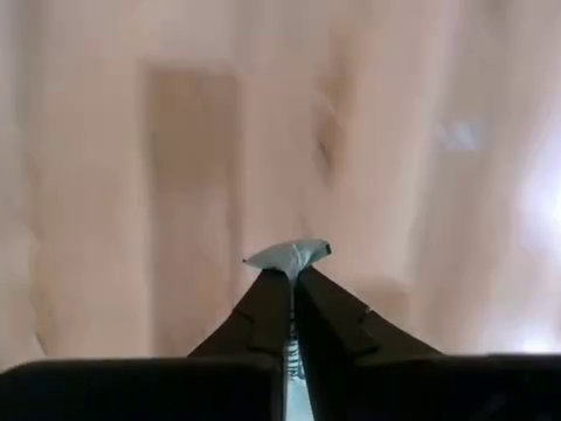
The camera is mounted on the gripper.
The z-distance from the camera to pixel 417,173 is 182 mm.
The real-world distance between pixel 113,149 and pixel 558,46 is approximately 200 mm.
The camera is separated from pixel 558,46 by 176 mm.
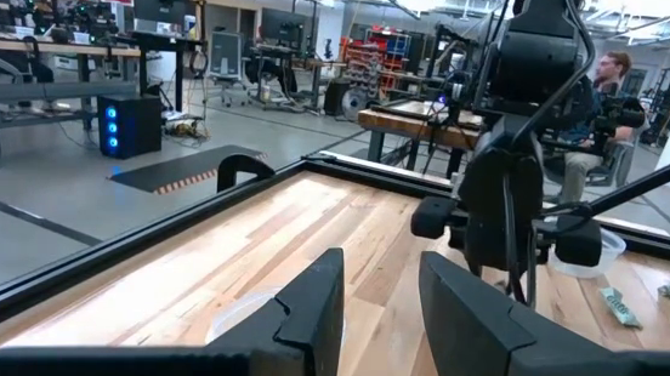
The z-distance from the camera to pixel 230,319 is 366 mm.
The real-world distance between pixel 39,188 and pixel 346,375 is approximately 2765 mm.
The camera is separated from pixel 346,375 by 316 mm.
